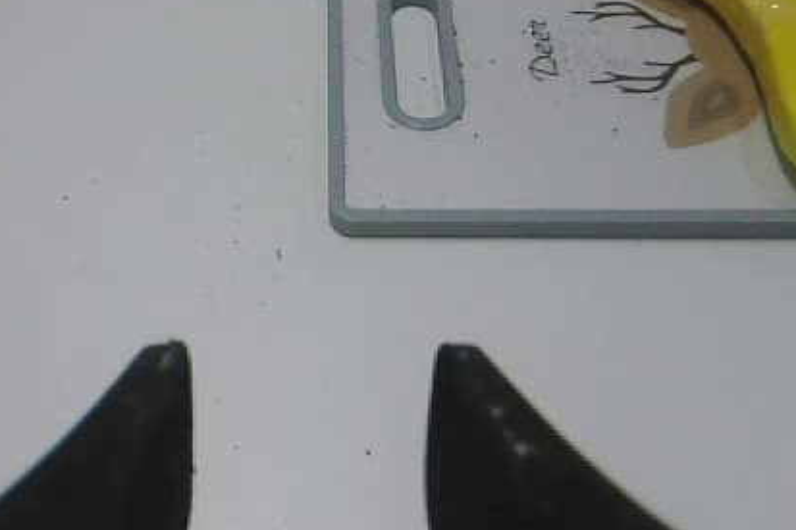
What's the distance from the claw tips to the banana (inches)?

16.3

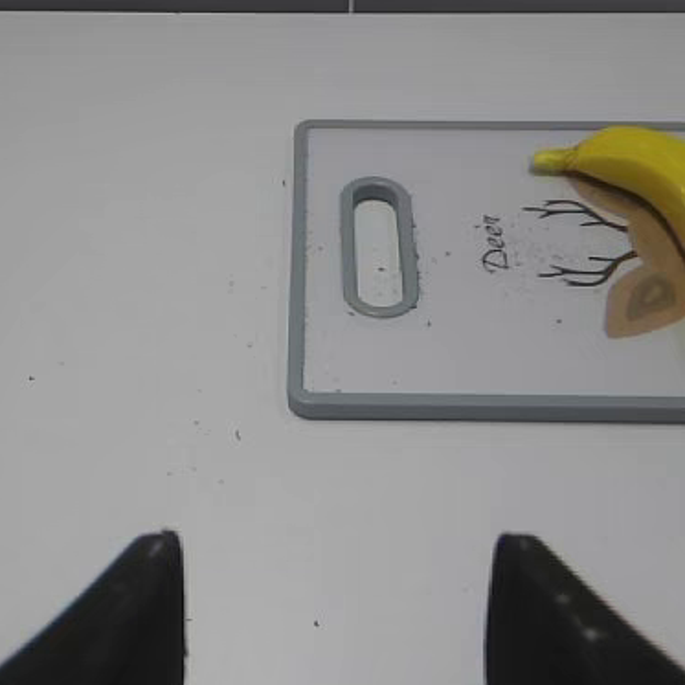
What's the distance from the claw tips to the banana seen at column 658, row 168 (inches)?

17.2

